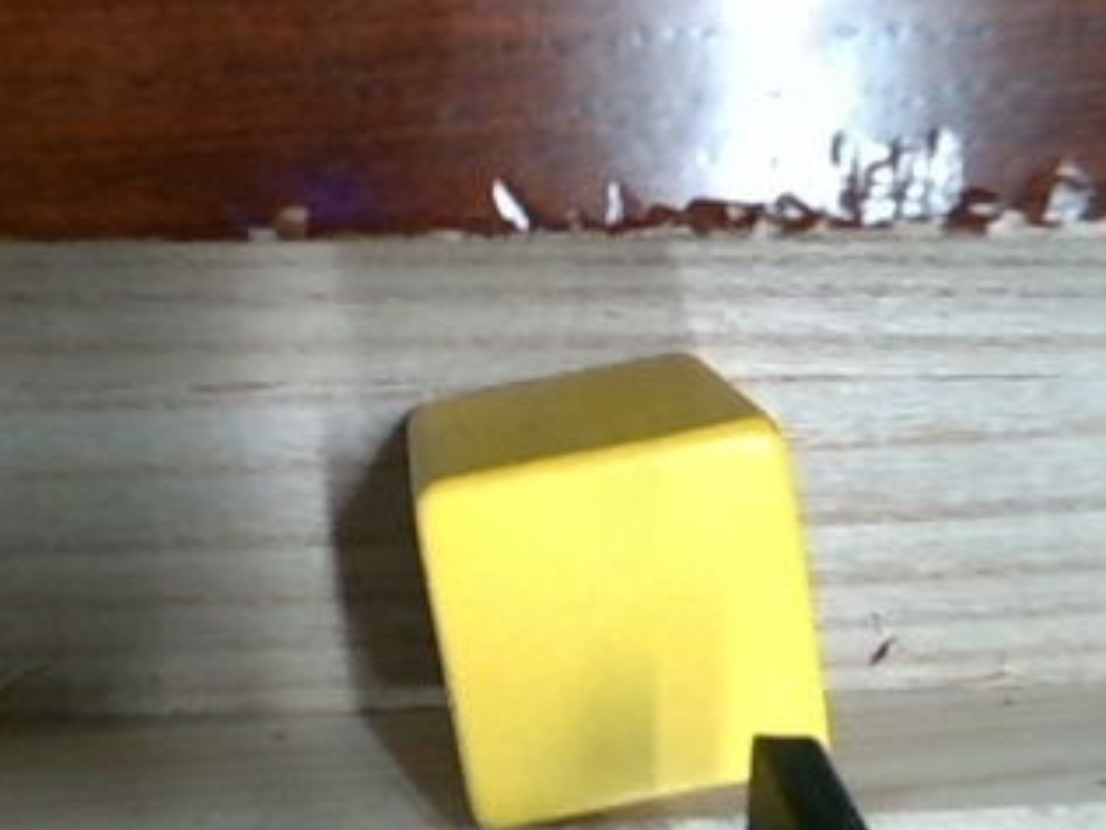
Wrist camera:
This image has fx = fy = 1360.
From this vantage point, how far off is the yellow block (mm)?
180 millimetres.
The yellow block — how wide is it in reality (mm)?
50 millimetres.
